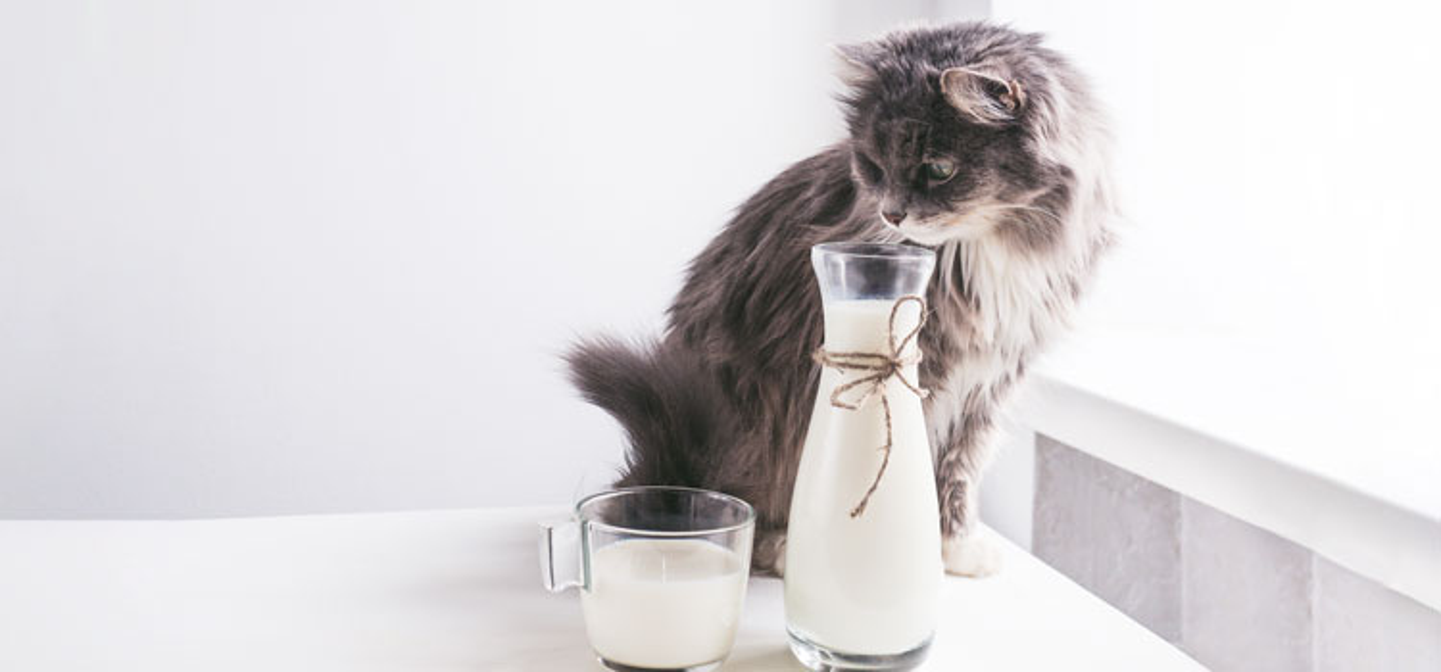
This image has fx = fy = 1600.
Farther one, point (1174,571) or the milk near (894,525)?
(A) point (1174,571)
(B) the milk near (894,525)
(A)
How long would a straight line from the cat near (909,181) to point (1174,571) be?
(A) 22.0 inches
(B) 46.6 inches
(A)
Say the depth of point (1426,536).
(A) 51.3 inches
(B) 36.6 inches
(B)
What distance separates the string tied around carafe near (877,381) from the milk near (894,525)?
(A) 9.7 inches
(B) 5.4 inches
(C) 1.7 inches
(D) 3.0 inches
(D)
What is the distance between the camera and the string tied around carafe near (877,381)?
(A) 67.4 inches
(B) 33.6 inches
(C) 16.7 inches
(B)
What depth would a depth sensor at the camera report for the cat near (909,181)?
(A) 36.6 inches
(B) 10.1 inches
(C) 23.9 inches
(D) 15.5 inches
(A)
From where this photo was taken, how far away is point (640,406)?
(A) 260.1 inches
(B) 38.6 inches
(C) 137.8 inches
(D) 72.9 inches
(B)
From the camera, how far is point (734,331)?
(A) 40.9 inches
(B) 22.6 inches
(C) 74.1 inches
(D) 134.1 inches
(A)
